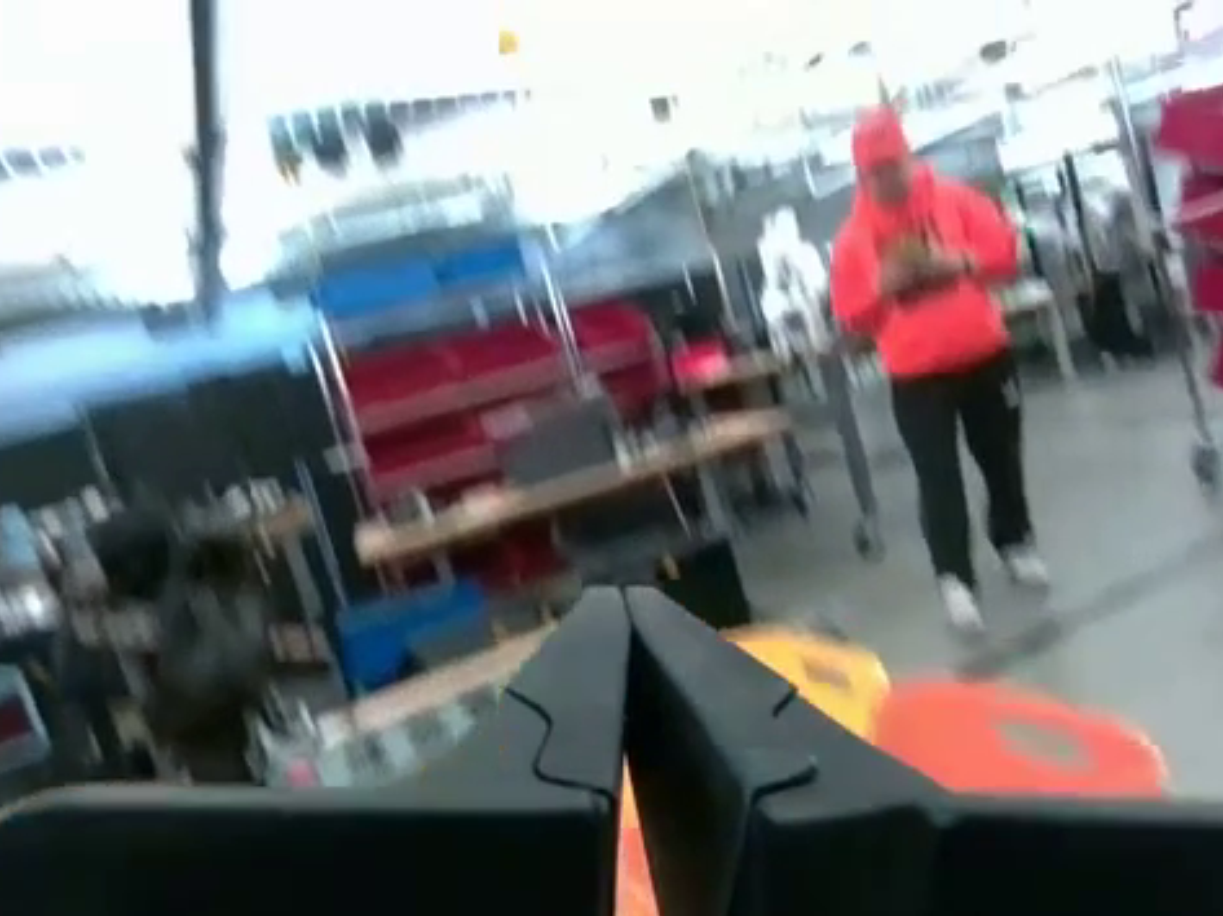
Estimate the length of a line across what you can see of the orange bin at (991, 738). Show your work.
True size ~ 13.0 cm
Edges: (875, 730), (1156, 750)
Size in pixels = sqrt((1156 - 875)**2 + (750 - 730)**2) = 282 px
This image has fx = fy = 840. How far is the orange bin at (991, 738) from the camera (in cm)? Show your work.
Depth = focal length * true size / size in pixels = 840 * 13.0 / 282 = 38.7 cm
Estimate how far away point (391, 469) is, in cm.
352.5
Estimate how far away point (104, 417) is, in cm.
355.6
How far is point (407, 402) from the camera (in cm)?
361.1
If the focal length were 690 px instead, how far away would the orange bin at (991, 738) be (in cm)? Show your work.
Depth = focal length * true size / size in pixels = 690 * 13.0 / 282 = 31.8 cm
